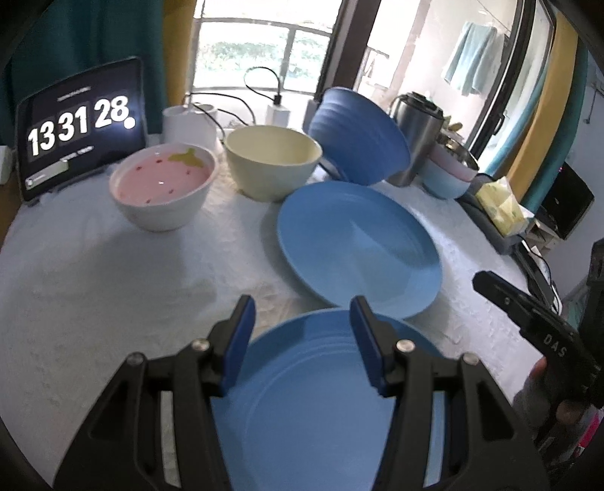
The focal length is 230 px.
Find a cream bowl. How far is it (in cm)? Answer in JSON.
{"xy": [274, 166], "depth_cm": 22.3}
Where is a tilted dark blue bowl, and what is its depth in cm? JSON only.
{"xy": [359, 142], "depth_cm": 25.8}
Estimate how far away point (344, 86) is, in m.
0.466
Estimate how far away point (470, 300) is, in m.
0.240
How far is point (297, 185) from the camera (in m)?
0.264
